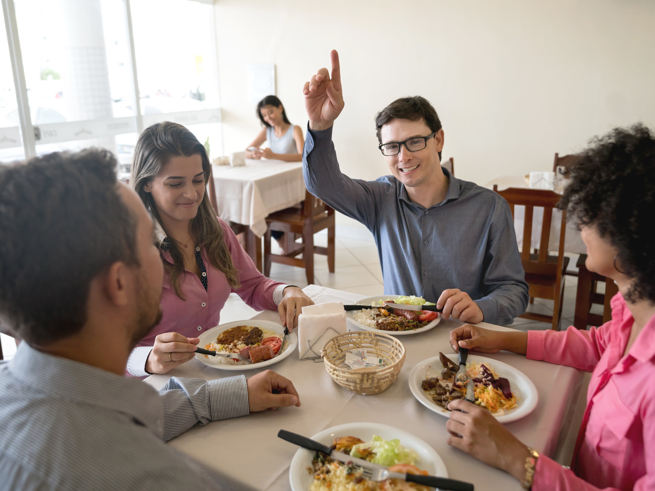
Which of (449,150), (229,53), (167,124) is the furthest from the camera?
(229,53)

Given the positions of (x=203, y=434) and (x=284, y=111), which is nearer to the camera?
(x=203, y=434)

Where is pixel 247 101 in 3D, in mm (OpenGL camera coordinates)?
(-988, 1769, -5858)

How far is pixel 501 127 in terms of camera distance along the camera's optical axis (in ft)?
14.7

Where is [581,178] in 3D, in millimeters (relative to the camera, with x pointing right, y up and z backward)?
(516, 136, -953)

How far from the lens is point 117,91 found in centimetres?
504

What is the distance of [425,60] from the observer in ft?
15.3

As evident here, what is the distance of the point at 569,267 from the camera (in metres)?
4.10

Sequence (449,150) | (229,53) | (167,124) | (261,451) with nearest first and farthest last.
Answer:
1. (261,451)
2. (167,124)
3. (449,150)
4. (229,53)

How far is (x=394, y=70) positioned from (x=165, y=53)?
272cm

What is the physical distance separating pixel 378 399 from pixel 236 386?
1.04 ft

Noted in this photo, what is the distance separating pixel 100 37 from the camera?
4614 mm

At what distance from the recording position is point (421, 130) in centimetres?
173

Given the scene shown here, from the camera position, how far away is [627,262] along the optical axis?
842mm

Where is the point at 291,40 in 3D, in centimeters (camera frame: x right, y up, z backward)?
(-40, 230, -533)

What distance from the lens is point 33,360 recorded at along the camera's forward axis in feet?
2.18

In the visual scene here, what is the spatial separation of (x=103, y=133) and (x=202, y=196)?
3.84 m

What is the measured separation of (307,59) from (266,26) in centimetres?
67

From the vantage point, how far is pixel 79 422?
0.63m

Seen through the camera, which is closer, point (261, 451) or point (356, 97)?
point (261, 451)

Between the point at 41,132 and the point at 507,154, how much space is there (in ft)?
14.0

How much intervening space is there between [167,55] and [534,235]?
4614mm

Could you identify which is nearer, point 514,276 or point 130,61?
point 514,276
